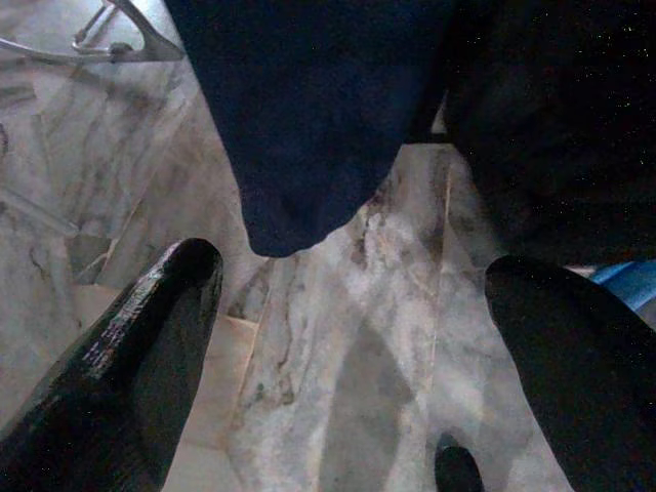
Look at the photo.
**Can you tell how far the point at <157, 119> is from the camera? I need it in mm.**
About 904 millimetres from the camera.

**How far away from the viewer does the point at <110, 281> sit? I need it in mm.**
Looks like 746 millimetres.

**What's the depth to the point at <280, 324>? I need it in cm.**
Somewhere near 71.6 centimetres.

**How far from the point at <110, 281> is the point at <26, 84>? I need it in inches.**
roughly 21.1 inches

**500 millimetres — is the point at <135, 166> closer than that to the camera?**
No.

